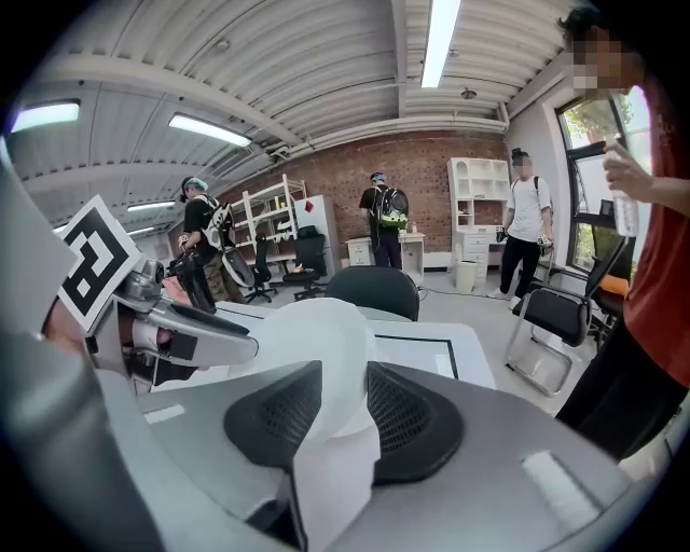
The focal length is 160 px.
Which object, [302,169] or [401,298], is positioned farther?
[302,169]

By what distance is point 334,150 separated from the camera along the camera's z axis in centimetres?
252.0

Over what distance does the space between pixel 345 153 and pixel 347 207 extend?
1007 millimetres

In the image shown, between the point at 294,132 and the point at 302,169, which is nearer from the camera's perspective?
the point at 294,132

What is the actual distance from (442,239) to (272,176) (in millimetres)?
3644

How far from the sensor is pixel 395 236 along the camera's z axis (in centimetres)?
187.5

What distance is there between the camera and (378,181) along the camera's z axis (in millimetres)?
1814

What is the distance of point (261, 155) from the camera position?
2.35m

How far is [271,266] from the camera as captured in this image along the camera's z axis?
12.151 ft

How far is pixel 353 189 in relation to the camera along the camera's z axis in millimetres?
2705

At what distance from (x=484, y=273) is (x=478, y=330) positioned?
123.7cm

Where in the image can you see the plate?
(313, 334)

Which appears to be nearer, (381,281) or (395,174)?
(381,281)

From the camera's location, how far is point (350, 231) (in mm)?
2994

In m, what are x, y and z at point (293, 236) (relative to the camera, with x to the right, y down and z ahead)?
(-0.862, -0.763, 2.661)

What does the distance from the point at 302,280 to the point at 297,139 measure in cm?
270.9

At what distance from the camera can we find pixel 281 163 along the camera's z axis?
2749 mm

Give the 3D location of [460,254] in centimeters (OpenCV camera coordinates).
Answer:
(161.9, -36.7, 197.0)
